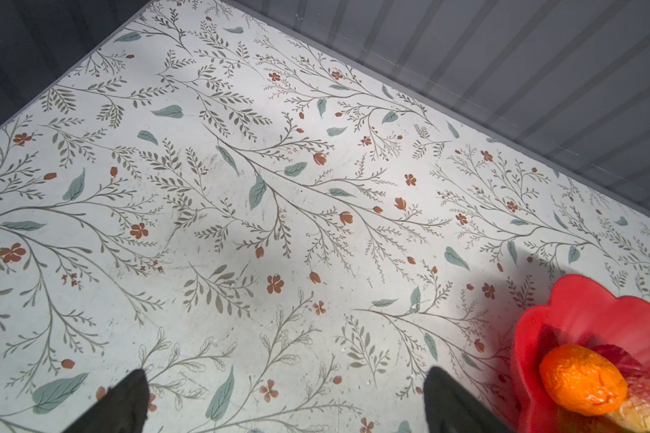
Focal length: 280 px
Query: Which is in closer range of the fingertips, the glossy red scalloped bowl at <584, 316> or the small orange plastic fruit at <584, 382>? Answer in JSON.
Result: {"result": "small orange plastic fruit"}
